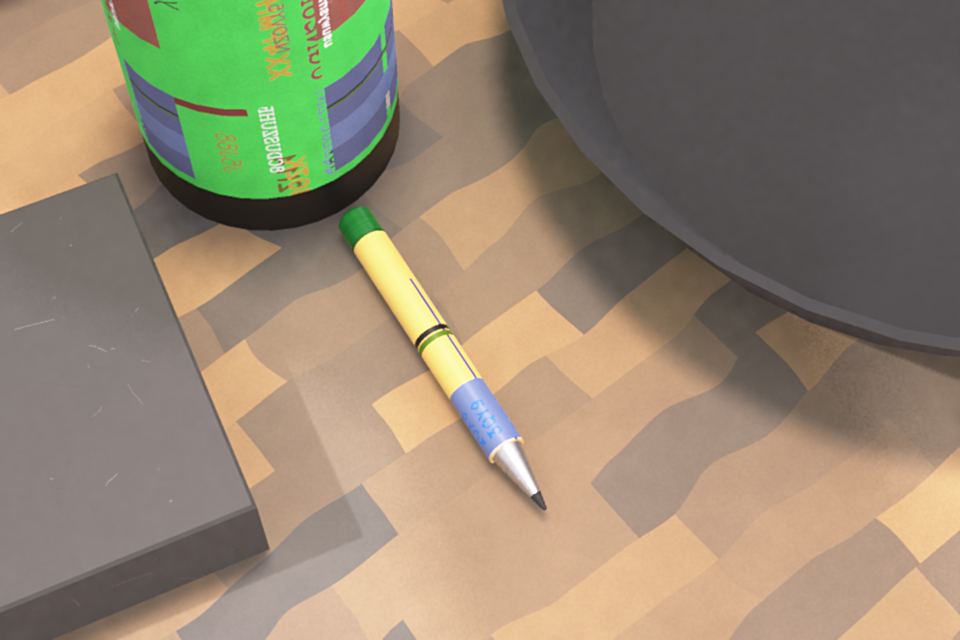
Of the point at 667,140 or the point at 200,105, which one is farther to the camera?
the point at 667,140

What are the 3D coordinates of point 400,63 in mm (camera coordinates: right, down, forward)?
(-21, -68, 448)

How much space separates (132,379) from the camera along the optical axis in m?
0.373

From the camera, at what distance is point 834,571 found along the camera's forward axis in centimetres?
37.9

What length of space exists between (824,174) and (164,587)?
0.629 feet

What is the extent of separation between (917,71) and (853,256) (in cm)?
6.1

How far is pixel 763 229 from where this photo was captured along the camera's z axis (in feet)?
1.371

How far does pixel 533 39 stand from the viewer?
400 millimetres

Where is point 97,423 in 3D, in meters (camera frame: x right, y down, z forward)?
(-0.084, 0.023, 0.368)

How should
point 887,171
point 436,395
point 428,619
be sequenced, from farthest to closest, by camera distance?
point 887,171, point 436,395, point 428,619

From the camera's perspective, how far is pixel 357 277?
41.6 centimetres

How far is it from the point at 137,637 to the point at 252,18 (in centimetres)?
13.8

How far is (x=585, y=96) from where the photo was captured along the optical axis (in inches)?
16.45

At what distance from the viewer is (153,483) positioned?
361 millimetres

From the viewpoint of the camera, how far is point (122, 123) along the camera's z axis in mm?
438

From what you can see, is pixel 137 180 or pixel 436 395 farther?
pixel 137 180

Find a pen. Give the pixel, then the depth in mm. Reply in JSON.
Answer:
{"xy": [439, 348], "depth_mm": 396}

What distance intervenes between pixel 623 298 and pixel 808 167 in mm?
60
